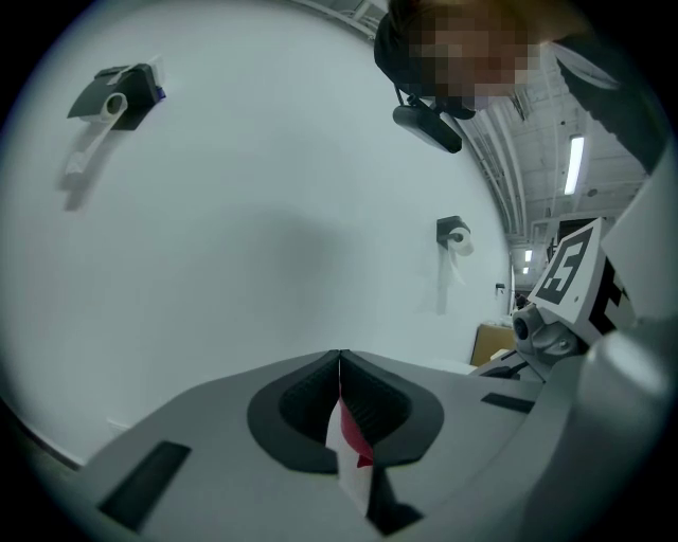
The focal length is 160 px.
Between the point at (227, 364) and the point at (402, 199), the one more in the foreground is the point at (227, 364).
Given the point at (426, 300) and the point at (239, 200), the farther one from the lens is the point at (426, 300).
From the camera's viewpoint, the farther of the point at (192, 307) and the point at (448, 205) is the point at (448, 205).
From the point at (402, 199) to the point at (239, 200) it is 45.7 cm.
The point at (368, 129) and the point at (227, 364) sit about 71.9 cm from each other.
